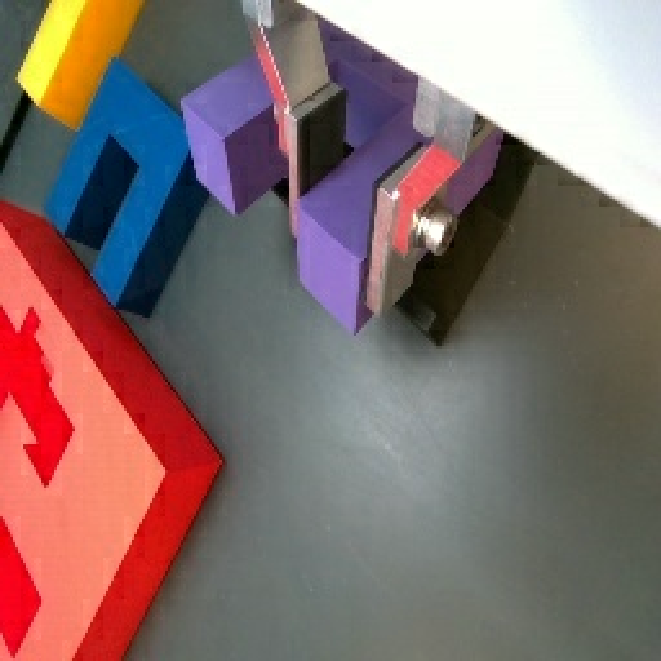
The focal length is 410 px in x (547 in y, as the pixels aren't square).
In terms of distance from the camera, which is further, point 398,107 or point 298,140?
point 398,107

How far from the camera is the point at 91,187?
287 mm

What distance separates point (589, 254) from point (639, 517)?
0.299ft

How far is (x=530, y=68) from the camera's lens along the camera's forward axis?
63mm

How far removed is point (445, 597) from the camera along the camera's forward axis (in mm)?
200

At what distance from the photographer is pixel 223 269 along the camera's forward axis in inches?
10.59

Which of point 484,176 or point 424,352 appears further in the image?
point 424,352

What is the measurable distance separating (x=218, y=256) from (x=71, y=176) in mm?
123

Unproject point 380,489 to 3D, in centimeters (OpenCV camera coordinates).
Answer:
(3.1, 6.3, 21.7)

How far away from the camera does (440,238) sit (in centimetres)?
11.6

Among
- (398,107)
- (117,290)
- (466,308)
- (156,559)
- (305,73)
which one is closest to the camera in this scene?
(305,73)

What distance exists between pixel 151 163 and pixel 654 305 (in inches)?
11.17

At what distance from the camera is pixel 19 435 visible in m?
0.261

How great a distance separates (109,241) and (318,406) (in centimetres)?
16.3

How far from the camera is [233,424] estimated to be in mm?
254

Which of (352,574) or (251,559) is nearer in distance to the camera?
(352,574)

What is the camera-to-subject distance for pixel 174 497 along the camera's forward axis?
0.222 meters

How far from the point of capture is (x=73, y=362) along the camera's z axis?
0.236 m

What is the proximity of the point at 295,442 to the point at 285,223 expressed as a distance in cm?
10.2

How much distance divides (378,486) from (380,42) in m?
0.174

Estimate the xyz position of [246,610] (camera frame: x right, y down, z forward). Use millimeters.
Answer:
(-45, 123, 238)

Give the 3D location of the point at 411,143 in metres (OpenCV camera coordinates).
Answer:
(0.036, -0.058, 0.163)

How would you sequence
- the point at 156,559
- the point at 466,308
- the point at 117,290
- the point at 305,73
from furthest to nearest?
the point at 117,290, the point at 156,559, the point at 466,308, the point at 305,73
